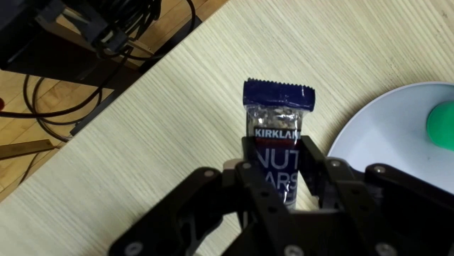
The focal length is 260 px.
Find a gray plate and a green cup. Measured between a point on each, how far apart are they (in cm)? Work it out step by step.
Gray plate: at (387, 139), depth ≈ 31.5 cm
Green cup: at (443, 125), depth ≈ 29.3 cm
Gap across the image ≈ 5.3 cm
Depth gap = 31.5 − 29.3 = 2.2 cm
Straight-line distance = √(gap across the image² + depth gap²) = √(5.3² + 2.2²) = 5.7 cm
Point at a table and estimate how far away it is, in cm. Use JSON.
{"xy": [184, 113], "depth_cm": 29.9}
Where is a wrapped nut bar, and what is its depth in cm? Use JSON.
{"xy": [277, 153], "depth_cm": 15.2}
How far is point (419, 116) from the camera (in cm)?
30.9
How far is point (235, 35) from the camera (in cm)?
29.9
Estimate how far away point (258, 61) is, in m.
0.30
